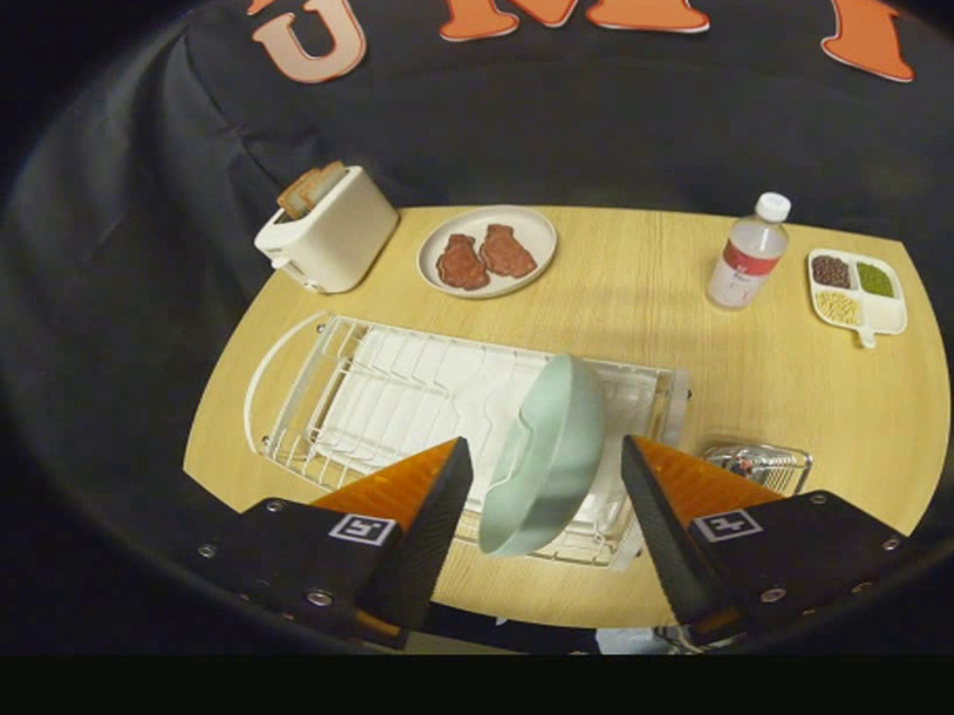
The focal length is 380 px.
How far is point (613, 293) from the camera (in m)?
0.46
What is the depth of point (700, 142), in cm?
44.9
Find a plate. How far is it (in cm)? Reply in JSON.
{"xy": [531, 224], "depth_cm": 52.9}
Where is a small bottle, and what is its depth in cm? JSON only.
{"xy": [761, 239], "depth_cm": 30.6}
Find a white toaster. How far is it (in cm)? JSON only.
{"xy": [322, 247], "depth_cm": 46.1}
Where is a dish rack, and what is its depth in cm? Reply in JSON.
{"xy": [401, 388], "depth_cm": 43.4}
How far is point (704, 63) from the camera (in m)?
0.35
